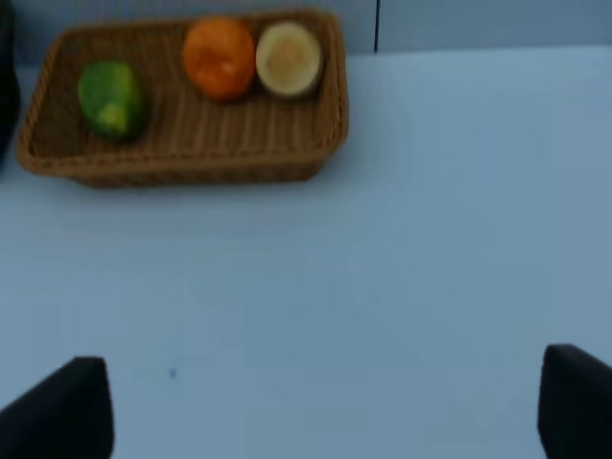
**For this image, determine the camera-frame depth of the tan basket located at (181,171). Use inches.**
I'd estimate 20.7 in.

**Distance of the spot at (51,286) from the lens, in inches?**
I'd estimate 19.8 in.

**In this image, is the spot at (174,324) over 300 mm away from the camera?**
yes

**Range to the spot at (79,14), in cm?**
That's 61.1 cm.

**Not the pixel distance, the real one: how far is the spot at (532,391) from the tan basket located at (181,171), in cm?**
~34.3 cm

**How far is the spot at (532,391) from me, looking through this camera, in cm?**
Looks like 42.6 cm.

